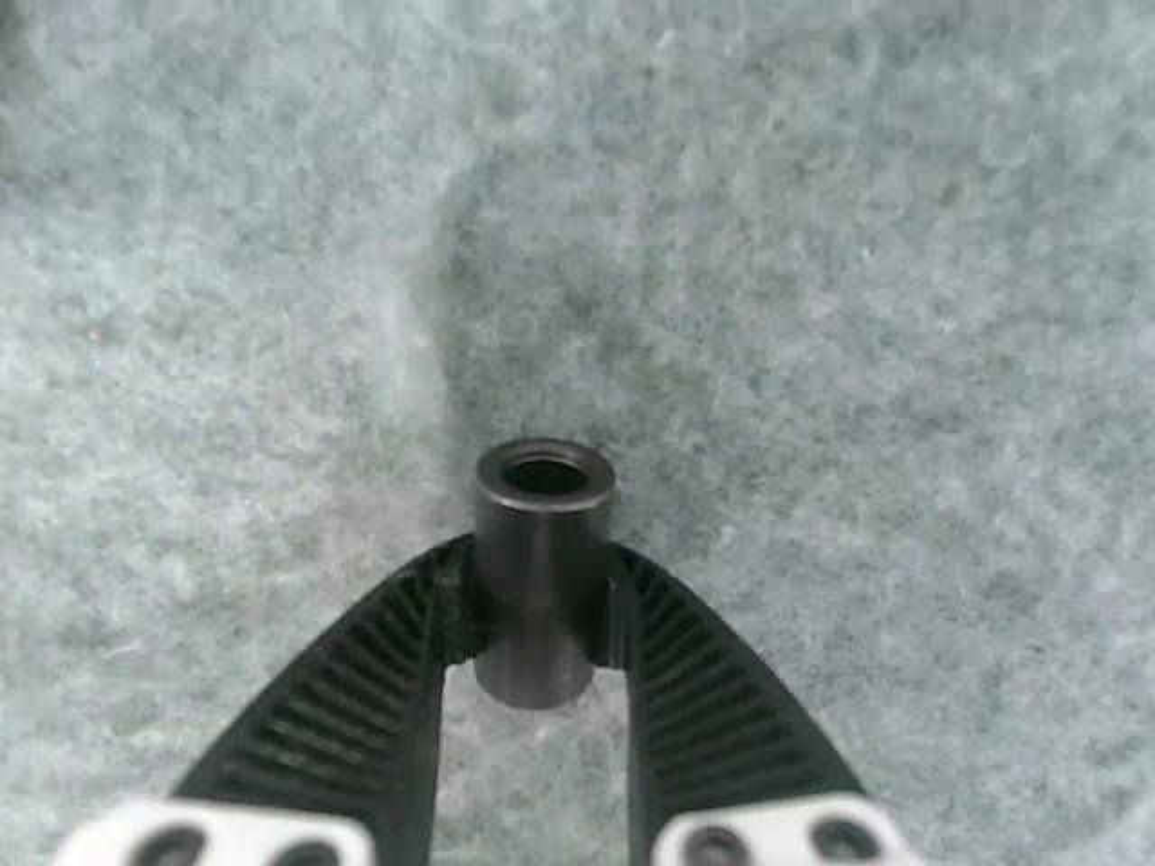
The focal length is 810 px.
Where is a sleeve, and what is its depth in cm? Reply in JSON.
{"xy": [542, 516], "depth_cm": 10.3}
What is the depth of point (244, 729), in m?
0.09
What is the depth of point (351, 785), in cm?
8.3
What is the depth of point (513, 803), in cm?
14.3
